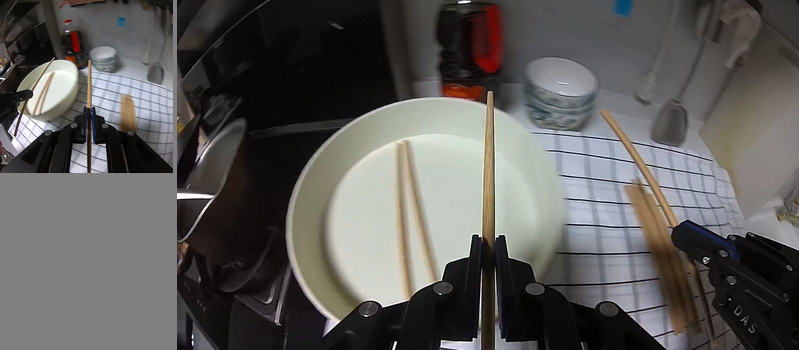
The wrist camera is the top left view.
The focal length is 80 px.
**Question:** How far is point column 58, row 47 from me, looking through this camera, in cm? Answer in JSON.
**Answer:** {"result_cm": 42.5}

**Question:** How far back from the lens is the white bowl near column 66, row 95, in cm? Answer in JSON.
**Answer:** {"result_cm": 21.4}

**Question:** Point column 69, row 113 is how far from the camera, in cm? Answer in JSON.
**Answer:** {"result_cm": 26.3}

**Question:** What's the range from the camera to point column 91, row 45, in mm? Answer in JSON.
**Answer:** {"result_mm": 395}

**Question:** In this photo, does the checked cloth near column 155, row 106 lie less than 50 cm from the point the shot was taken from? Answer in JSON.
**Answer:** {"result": true}

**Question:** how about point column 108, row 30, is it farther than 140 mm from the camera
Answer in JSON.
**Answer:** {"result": true}

